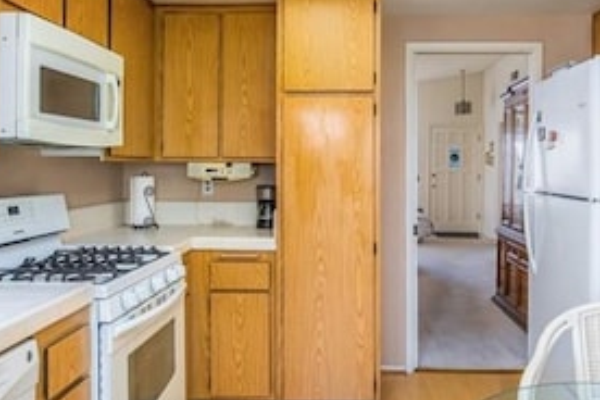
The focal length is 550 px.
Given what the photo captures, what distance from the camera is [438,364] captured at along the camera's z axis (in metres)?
3.70

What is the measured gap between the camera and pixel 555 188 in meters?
2.59

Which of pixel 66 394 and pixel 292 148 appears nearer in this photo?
pixel 66 394

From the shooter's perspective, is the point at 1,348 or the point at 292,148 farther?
the point at 292,148

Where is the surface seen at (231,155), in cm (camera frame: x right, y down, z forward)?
(-39, -27, 323)

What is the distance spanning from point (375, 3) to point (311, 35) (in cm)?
37

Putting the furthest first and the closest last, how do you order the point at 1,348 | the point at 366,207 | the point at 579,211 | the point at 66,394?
the point at 366,207
the point at 579,211
the point at 66,394
the point at 1,348

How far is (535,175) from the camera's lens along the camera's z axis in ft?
9.29

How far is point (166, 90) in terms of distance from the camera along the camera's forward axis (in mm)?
3262

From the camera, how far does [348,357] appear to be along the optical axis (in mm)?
2889

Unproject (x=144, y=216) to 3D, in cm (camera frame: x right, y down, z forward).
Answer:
(-91, 9, 332)

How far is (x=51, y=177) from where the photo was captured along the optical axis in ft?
8.88

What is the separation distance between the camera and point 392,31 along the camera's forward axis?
11.5 ft

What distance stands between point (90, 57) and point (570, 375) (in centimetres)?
247

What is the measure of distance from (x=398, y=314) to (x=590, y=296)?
4.79ft

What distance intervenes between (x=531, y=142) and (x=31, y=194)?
8.20 ft

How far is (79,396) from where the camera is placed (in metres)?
1.75

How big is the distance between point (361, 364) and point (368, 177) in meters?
0.98

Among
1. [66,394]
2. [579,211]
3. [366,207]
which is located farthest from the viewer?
[366,207]

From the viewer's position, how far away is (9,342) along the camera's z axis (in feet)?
4.55

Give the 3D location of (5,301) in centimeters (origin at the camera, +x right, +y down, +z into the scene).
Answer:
(-82, 28, 158)

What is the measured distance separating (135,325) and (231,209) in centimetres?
162
